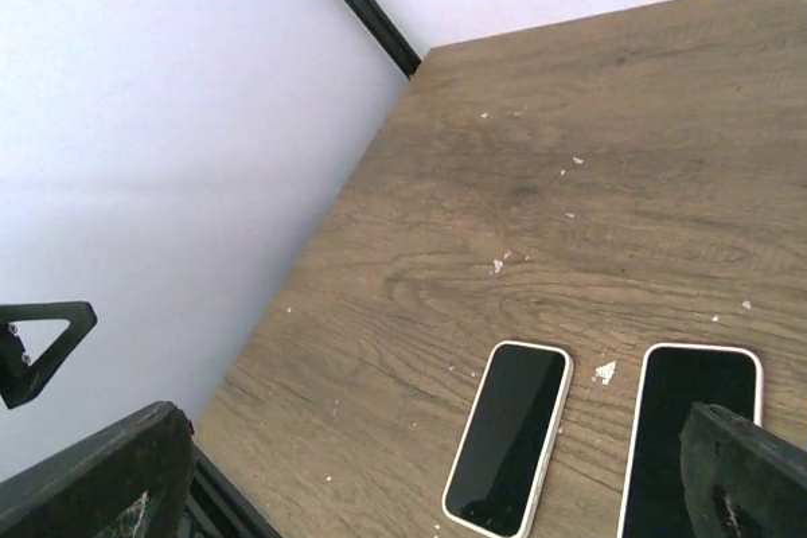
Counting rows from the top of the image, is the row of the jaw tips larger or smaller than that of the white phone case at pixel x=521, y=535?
Smaller.
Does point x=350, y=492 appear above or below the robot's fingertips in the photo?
Below.
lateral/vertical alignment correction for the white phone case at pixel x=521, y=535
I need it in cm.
Right 6.3 cm, then down 27.2 cm.
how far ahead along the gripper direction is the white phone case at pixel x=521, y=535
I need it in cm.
17.8 cm.
